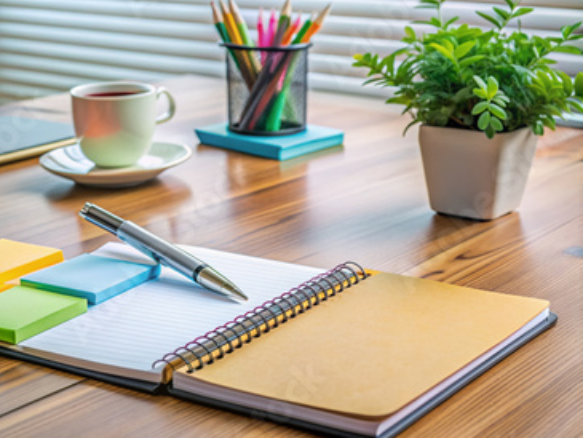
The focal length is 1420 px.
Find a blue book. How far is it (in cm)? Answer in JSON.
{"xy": [272, 143], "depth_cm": 145.0}
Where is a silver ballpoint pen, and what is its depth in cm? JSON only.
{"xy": [162, 251], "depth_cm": 106.0}
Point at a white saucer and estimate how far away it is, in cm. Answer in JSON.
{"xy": [114, 176], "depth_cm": 132.5}
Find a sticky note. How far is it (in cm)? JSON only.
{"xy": [16, 314], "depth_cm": 99.3}
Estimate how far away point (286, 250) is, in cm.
114.5
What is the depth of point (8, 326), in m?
0.971
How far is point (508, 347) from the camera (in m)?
0.949
